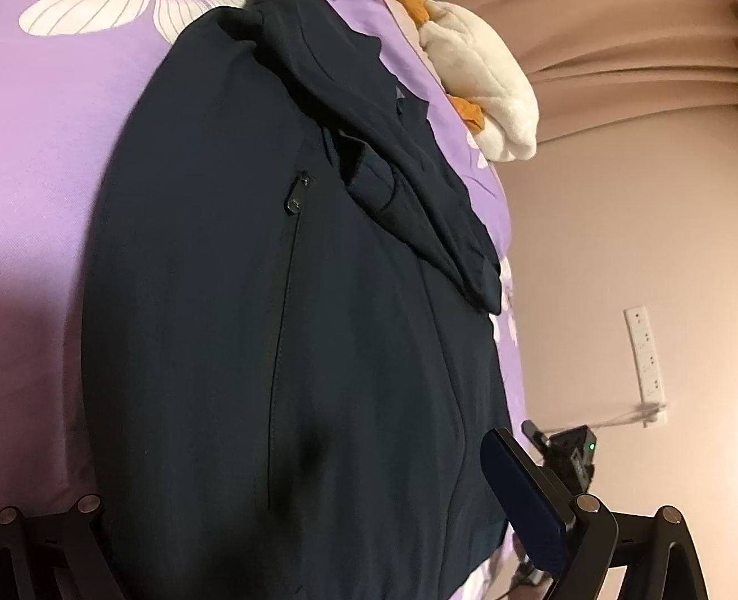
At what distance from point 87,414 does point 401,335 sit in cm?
18.3

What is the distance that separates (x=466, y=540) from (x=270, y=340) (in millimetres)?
264

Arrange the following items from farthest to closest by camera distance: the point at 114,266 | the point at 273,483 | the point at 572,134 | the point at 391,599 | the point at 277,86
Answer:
the point at 572,134 → the point at 277,86 → the point at 391,599 → the point at 273,483 → the point at 114,266

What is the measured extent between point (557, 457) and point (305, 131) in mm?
402

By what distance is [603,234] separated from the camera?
3.658ft

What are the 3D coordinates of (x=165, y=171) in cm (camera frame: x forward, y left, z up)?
(10.3, 7.2, 4.8)

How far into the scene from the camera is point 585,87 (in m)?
1.078

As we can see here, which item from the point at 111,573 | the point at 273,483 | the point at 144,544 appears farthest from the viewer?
the point at 273,483

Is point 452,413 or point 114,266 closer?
point 114,266

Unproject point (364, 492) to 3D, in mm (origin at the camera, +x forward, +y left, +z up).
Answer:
(148, 1, -92)

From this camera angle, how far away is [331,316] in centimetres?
16.7

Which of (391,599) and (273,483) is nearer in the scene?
(273,483)

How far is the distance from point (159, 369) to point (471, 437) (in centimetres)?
26.4

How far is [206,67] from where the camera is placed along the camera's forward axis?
12.9 centimetres

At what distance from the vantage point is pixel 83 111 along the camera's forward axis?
79mm

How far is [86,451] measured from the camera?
63 mm

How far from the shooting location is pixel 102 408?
0.068 m

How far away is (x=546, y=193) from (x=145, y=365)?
157.4 centimetres

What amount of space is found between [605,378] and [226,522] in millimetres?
1211

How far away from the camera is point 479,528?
0.282 m

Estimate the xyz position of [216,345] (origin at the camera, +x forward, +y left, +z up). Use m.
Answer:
(0.108, 0.051, -0.015)

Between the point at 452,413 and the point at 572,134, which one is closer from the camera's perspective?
the point at 452,413

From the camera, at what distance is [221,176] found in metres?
0.127
